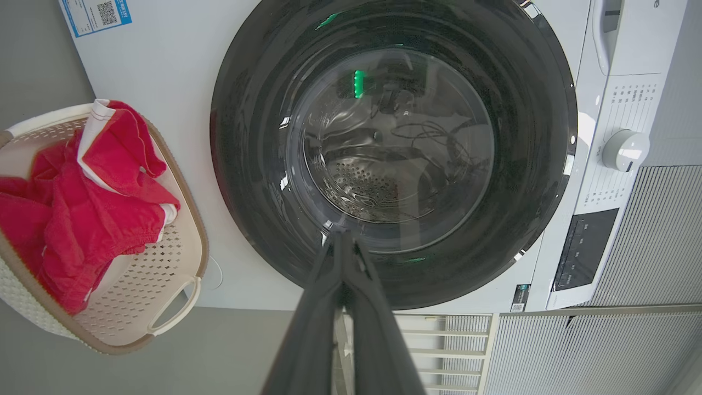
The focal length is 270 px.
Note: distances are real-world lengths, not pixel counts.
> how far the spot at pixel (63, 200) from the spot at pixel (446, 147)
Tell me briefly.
Somewhere around 47.2cm.
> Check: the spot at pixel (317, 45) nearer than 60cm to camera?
yes
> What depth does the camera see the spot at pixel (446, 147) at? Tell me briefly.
The camera is 36.2cm from the spot at pixel (446, 147).
